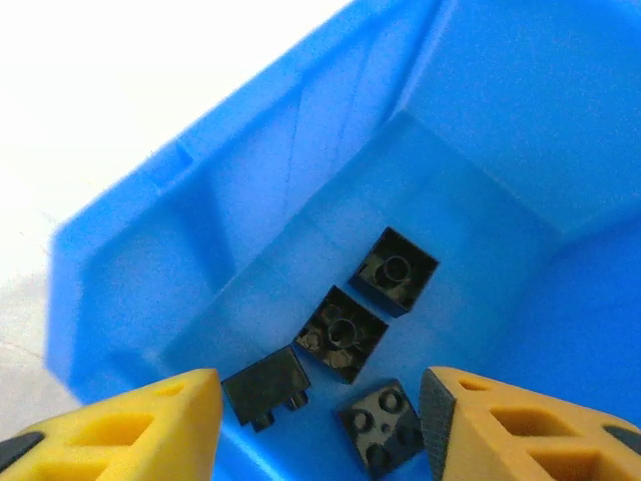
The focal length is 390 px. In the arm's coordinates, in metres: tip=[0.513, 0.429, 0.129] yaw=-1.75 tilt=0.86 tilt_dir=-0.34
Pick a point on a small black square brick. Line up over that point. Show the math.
Small black square brick: pixel (342, 335)
Spot straight below the gripper: (290, 395)
Offset right in the picture ≈ 0.025 m
Offset up in the picture ≈ 0.026 m
Picture right, in the arm's axes = (cos(yaw), sin(yaw)) = (cos(-1.75), sin(-1.75)) = (-0.178, -0.984)
Picture up, in the arm's axes = (-sin(yaw), cos(yaw)) = (0.984, -0.178)
Move = offset right × picture right + offset up × picture up = 0.025 × (-0.178, -0.984) + 0.026 × (0.984, -0.178) = (0.021, -0.029) m
Target = tip + move = (0.513, 0.429) + (0.021, -0.029) = (0.534, 0.400) m
Distance to move = √(0.021² + (-0.029)²) = 0.036 m
Lined up already (within 0.02 m)? 0.036 ≥ 0.02, so no
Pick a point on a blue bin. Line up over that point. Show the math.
Blue bin: pixel (473, 127)
Spot straight below the gripper: (290, 395)
Offset right in the picture ≈ 0.104 m
Offset up in the picture ≈ 0.144 m
Picture right, in the arm's axes = (cos(yaw), sin(yaw)) = (cos(-1.75), sin(-1.75)) = (-0.178, -0.984)
Picture up, in the arm's axes = (-sin(yaw), cos(yaw)) = (0.984, -0.178)
Move = offset right × picture right + offset up × picture up = 0.104 × (-0.178, -0.984) + 0.144 × (0.984, -0.178) = (0.123, -0.128) m
Target = tip + move = (0.513, 0.429) + (0.123, -0.128) = (0.636, 0.301) m
Distance to move = √(0.123² + (-0.128)²) = 0.178 m
Lined up already (within 0.02 m)? 0.178 ≥ 0.02, so no
